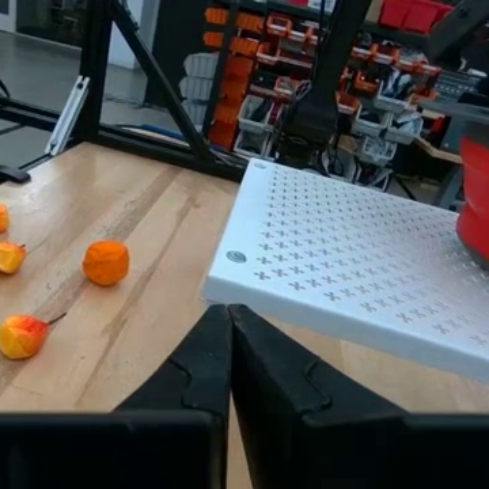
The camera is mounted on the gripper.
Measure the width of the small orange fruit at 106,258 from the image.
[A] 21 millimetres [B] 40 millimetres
B
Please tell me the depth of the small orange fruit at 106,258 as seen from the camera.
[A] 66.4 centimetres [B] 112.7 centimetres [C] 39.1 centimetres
C
